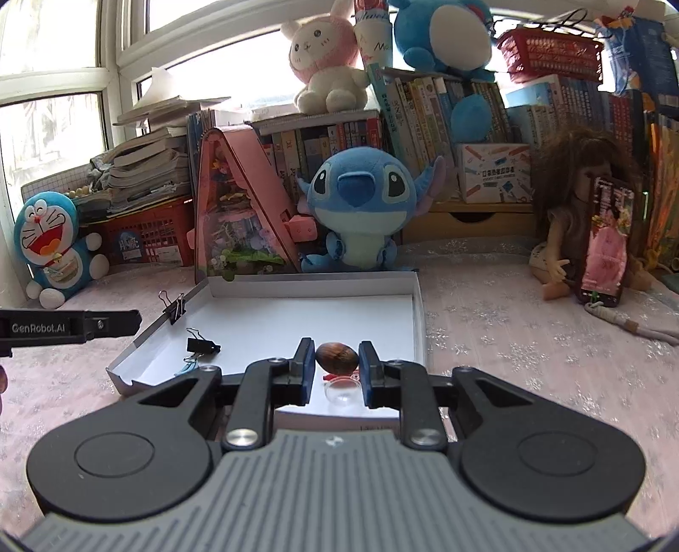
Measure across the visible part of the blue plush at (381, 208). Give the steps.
Actual span ≈ 17.6 cm
Endpoints: (309, 211), (430, 206)
Span in the image = sqrt((430 - 309)^2 + (211 - 206)^2) = 121 px
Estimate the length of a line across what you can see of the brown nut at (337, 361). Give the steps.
Actual span ≈ 1.5 cm
Endpoints: (337, 342), (337, 375)
Span in the image = 375 - 342 = 33 px
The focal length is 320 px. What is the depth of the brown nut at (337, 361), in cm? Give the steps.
Depth = focal length * actual span / span in the image = 320 * 1.5 / 33 = 14.5 cm
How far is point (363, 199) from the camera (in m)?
0.385
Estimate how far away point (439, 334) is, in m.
0.320
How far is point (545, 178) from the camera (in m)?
0.359
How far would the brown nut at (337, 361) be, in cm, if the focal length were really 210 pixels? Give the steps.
Depth = focal length * actual span / span in the image = 210 * 1.5 / 33 = 9.5 cm
